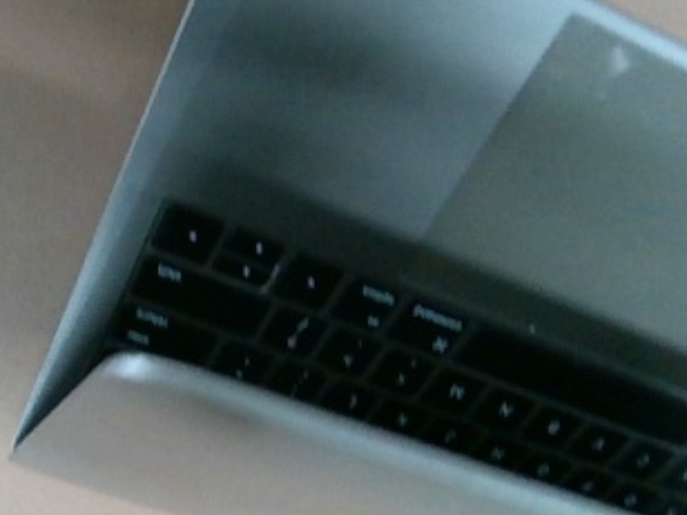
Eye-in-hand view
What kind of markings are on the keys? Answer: The keys have small, pale letters and symbols on them.
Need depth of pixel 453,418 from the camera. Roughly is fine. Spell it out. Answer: Two hundred eighty-nine millimetres.
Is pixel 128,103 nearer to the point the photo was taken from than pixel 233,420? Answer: Yes.
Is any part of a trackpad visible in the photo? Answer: Yes, part of a trackpad is visible.
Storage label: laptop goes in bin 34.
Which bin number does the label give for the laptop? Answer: The label gives bin 34.
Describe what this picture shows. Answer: A blurry close view of a partly open silver laptop with black keys, resting on a brownish surface.
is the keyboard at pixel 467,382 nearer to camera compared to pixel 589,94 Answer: No.
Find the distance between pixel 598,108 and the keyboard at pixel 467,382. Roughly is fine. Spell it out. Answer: Ninety-five millimetres.
